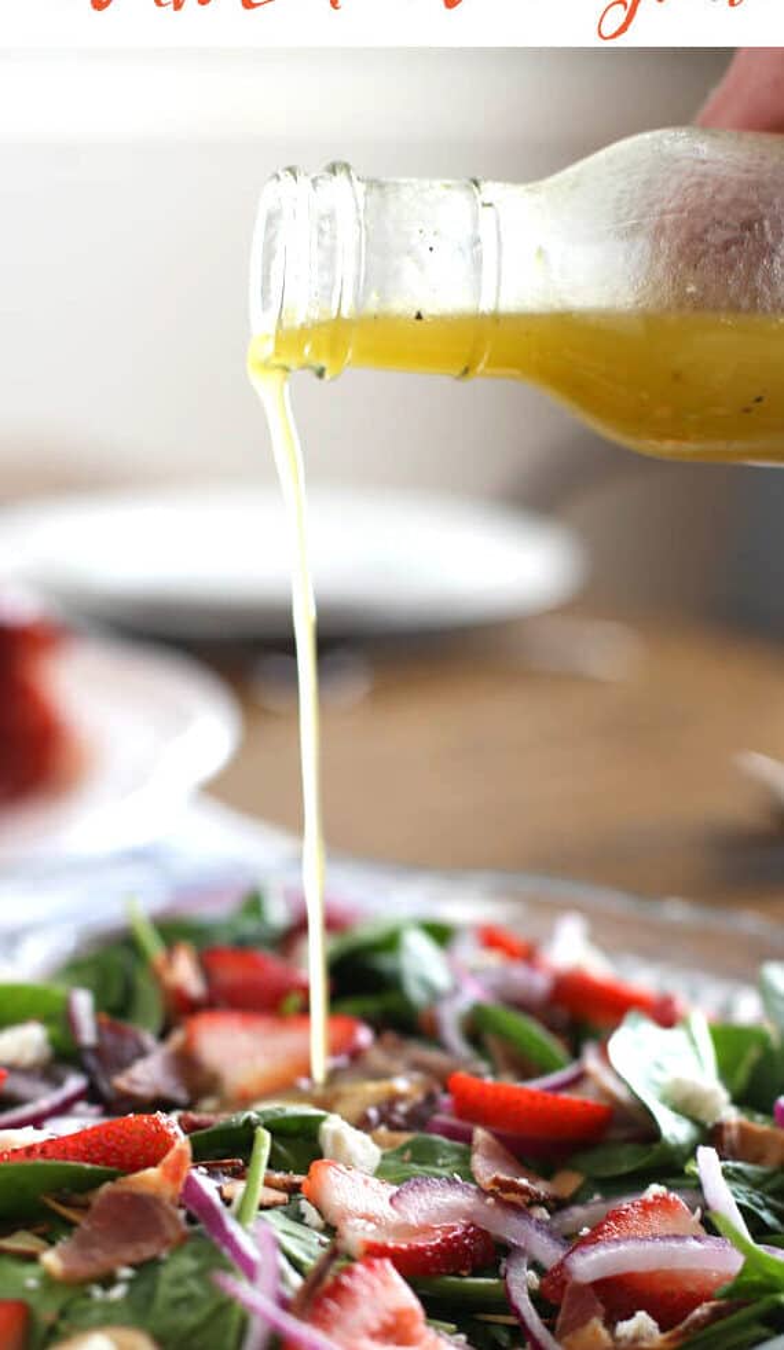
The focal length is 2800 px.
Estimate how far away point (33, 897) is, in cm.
64.8
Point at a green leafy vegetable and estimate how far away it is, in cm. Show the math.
Location: (660, 1067)
Edge pixels: (640, 1013), (685, 1155)
Apparent size = √((685 − 640)² + (1155 − 1013)²) = 149 px
Physical size ≈ 2.9 cm
Depth = focal length × physical size ÷ apparent size = 2800 × 2.9 ÷ 149 = 54.5 cm
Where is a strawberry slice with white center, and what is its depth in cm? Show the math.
Location: (388, 1228)
Edge pixels: (303, 1184), (479, 1268)
Apparent size = √((479 − 303)² + (1268 − 1184)²) = 195 px
Physical size ≈ 3.3 cm
Depth = focal length × physical size ÷ apparent size = 2800 × 3.3 ÷ 195 = 47.4 cm
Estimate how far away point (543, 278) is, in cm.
50.6
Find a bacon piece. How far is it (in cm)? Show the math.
Location: (125, 1222)
Edge pixels: (55, 1279), (190, 1163)
Apparent size = √((190 − 55)² + (1279 − 1163)²) = 178 px
Physical size ≈ 2.8 cm
Depth = focal length × physical size ÷ apparent size = 2800 × 2.8 ÷ 178 = 44.0 cm
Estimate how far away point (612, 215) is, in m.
0.50
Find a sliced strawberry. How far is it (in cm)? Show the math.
Location: (263, 1049)
Edge pixels: (187, 1053), (372, 1039)
Apparent size = √((372 − 187)² + (1053 − 1039)²) = 186 px
Physical size ≈ 3.7 cm
Depth = focal length × physical size ÷ apparent size = 2800 × 3.7 ÷ 186 = 55.7 cm
